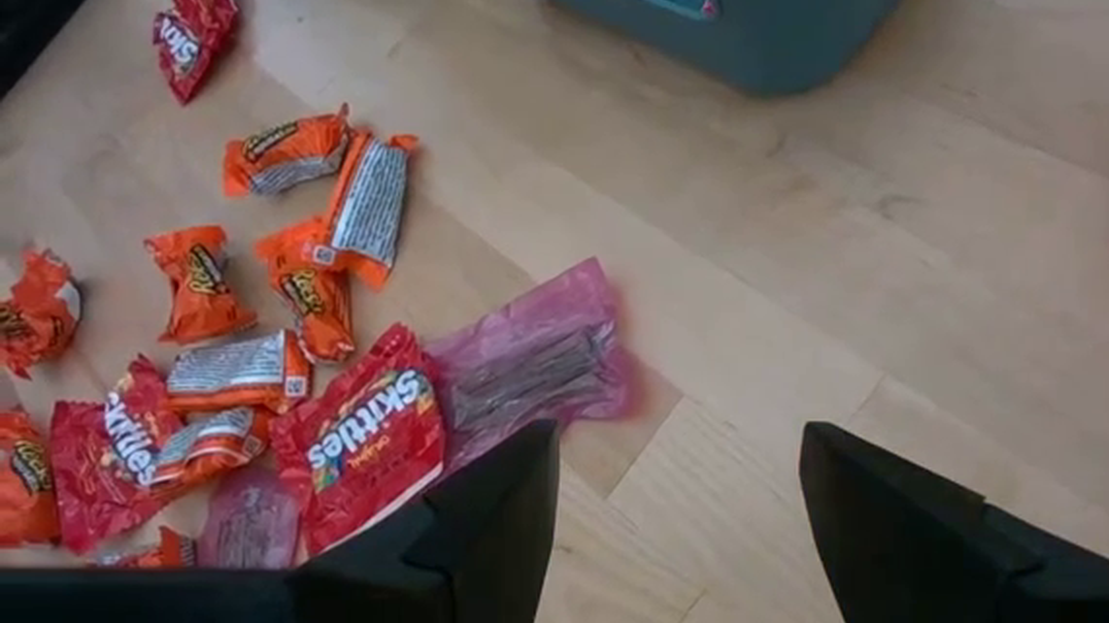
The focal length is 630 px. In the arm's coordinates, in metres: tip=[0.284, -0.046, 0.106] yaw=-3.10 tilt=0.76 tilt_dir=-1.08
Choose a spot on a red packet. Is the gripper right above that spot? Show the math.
Red packet: pixel (191, 30)
Spot straight below the gripper: (785, 484)
Gap right in the picture ≈ -0.332 m
Gap up in the picture ≈ 0.275 m
Picture right, in the arm's axes = (cos(yaw), sin(yaw)) = (cos(-3.10), sin(-3.10)) = (-0.999, -0.042)
Picture up, in the arm's axes = (-sin(yaw), cos(yaw)) = (0.042, -0.999)
Move = gap right · picture right + gap up · picture up = -0.332 · (-0.999, -0.042) + 0.275 · (0.042, -0.999) = (0.343, -0.261) m
Goal = tip + move = (0.284, -0.046) + (0.343, -0.261) = (0.627, -0.307) m
Distance to move = √(0.343² + (-0.261)²) = 0.431 m
Lined up (within 0.02 m)? 0.431 ≥ 0.02, so no
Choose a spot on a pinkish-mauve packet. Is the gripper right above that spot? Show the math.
Pinkish-mauve packet: pixel (247, 540)
Spot straight below the gripper: (785, 484)
Gap right in the picture ≈ -0.223 m
Gap up in the picture ≈ -0.021 m
Picture right, in the arm's axes = (cos(yaw), sin(yaw)) = (cos(-3.10), sin(-3.10)) = (-0.999, -0.042)
Picture up, in the arm's axes = (-sin(yaw), cos(yaw)) = (0.042, -0.999)
Move = gap right · picture right + gap up · picture up = -0.223 · (-0.999, -0.042) + (-0.021) · (0.042, -0.999) = (0.222, 0.030) m
Goal = tip + move = (0.284, -0.046) + (0.222, 0.030) = (0.506, -0.016) m
Distance to move = √(0.222² + 0.030²) = 0.224 m
Lined up (within 0.02 m)? 0.224 ≥ 0.02, so no
